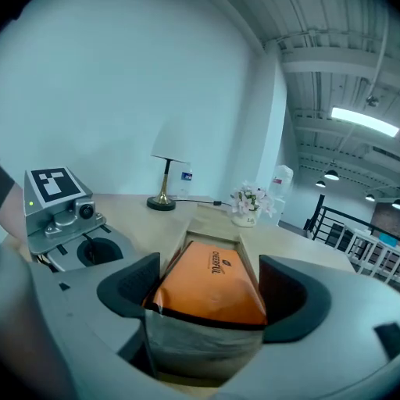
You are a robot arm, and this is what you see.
- what depth is pixel (242,123) at
Reply in plain English.
- That's 97.4 cm.
- Let me know the depth of pixel (168,180). Reply in plain English.
- Its depth is about 71.1 cm.
- Estimate the distance that separates pixel (134,175) and pixel (242,123). Reply in plain English.
- My estimate is 104.8 cm.
- Is pixel (220,184) less than 240 cm out from the lens?
- yes
